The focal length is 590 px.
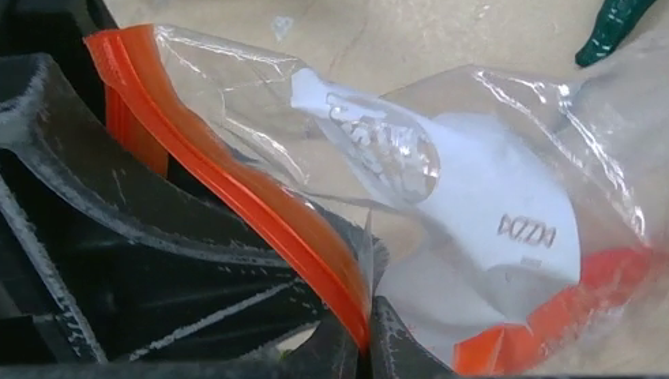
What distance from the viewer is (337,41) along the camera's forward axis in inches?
15.12

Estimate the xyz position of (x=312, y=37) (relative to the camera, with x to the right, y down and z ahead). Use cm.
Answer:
(-1.4, -10.1, 39.2)

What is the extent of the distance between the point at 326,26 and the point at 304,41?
0.061 feet

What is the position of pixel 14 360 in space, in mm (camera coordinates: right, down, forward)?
(-68, 36, 132)

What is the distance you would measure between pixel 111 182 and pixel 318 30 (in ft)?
0.96

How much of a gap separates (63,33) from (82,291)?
0.05m

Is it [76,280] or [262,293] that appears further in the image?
[262,293]

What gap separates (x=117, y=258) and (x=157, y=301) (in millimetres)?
19

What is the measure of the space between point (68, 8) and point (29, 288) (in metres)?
0.06

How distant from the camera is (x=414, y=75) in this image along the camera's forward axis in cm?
36.3

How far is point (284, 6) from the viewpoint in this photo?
0.40 m

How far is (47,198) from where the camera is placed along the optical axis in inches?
4.54

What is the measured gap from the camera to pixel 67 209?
0.401ft

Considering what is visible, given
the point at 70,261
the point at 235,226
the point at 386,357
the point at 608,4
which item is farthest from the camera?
the point at 608,4

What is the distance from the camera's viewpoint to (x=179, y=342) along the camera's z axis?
0.519ft

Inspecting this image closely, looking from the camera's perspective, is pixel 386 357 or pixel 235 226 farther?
pixel 235 226

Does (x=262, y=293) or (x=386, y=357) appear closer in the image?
(x=386, y=357)

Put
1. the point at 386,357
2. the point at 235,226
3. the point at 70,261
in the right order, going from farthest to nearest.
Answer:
the point at 235,226 → the point at 70,261 → the point at 386,357

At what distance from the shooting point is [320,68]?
0.39m

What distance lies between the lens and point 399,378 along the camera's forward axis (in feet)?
0.28

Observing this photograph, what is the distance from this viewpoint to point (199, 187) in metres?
0.14

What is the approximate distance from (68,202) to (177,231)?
26 millimetres

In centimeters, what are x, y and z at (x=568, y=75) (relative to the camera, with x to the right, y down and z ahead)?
(13.3, -6.5, 32.5)
